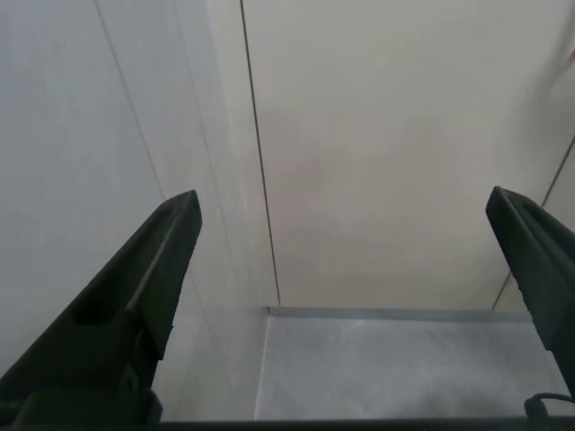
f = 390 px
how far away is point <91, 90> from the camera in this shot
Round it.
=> Approximately 21 cm.
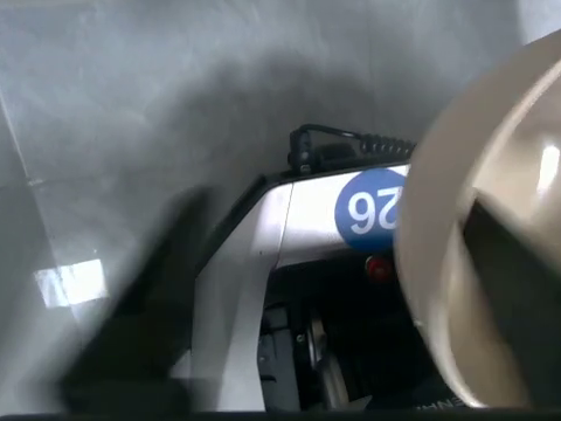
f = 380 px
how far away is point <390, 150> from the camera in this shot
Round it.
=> Approximately 42 cm.
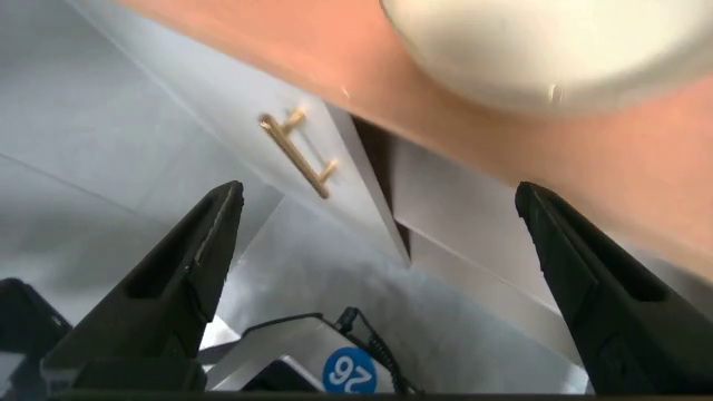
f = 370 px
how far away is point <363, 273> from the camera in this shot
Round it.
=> Approximately 95 cm.
